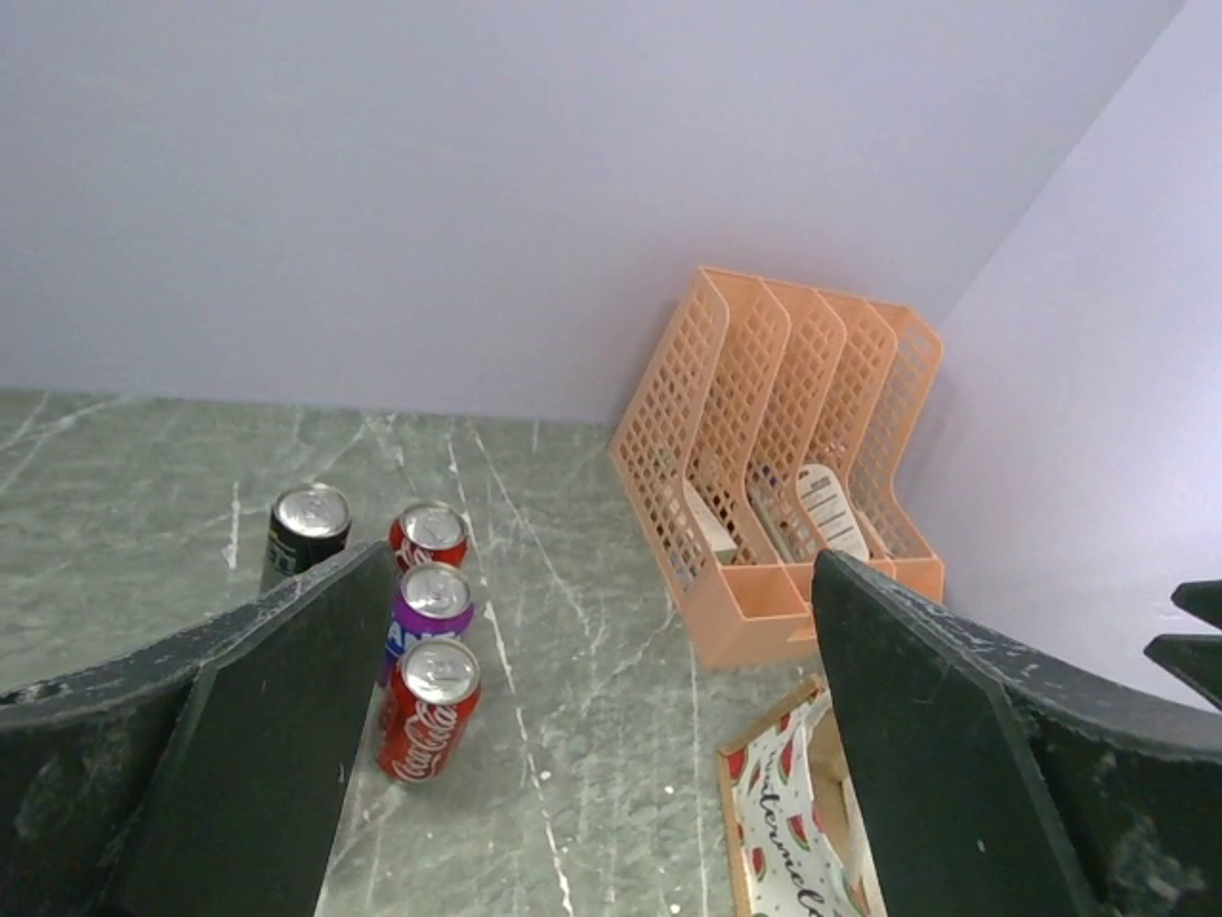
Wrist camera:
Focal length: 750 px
the red can @ (x=434, y=679) width (real): 2.4 in
distance from camera to the purple soda can @ (x=434, y=606): 22.0 in
Euclidean the purple soda can @ (x=434, y=606)–the red can @ (x=434, y=679): 2.5 in
